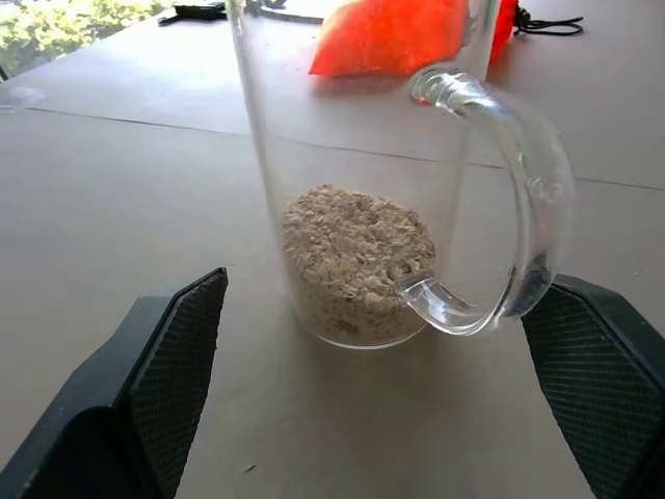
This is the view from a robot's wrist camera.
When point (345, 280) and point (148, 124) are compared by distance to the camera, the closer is point (345, 280).
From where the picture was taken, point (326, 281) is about 132mm away.
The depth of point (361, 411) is 133mm.
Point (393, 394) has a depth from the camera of 137mm.
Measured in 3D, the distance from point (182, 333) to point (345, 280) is 65mm.
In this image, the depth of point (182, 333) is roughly 73mm.
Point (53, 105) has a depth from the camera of 339mm.
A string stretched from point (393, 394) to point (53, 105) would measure 368mm.
